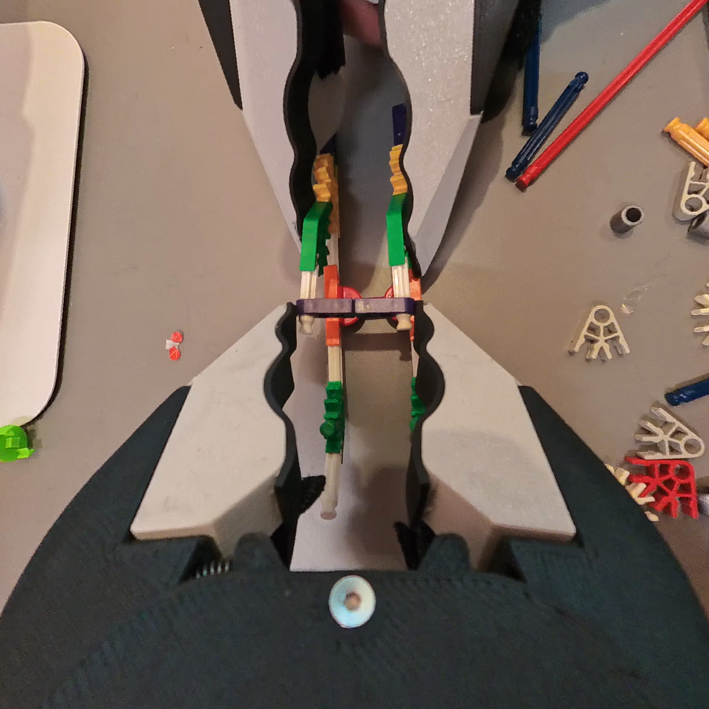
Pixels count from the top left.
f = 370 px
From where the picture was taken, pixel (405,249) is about 14.6 centimeters away.
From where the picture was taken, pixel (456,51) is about 10.2 centimeters away.
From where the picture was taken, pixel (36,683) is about 4.7 centimeters away.
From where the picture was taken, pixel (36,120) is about 20.3 centimeters away.
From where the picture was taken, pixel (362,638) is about 4.7 centimeters away.
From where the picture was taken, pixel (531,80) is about 16.7 centimeters away.
